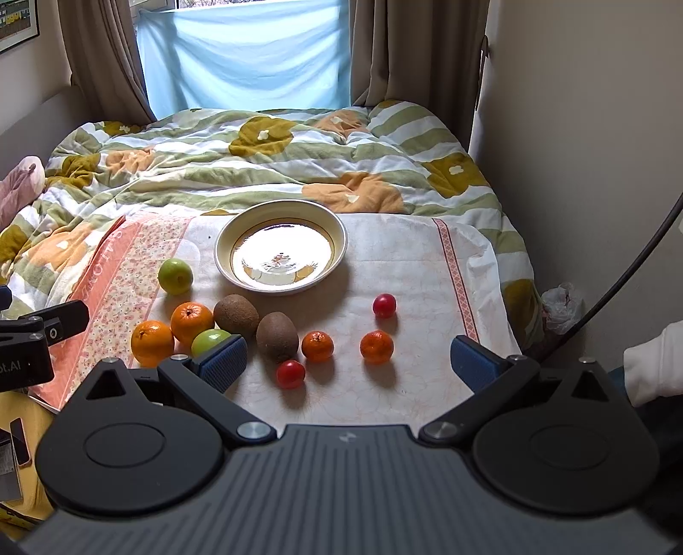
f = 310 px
**how far away is the spot at (x=311, y=287) from the camera in this shot
In centimeters, please. No need to be exact.**
45 centimeters

**how far is it the spot at (x=290, y=127) to the spot at (x=469, y=368)
In centimeters, please. No need to be exact.**
113 centimeters

**Where along the depth axis is the spot at (x=450, y=36), counting from the camera? In centimeters, please. No need to be exact.**
112 centimeters

**Is the spot at (x=469, y=368) in excess of 6.3 centimeters from the lens?**
Yes

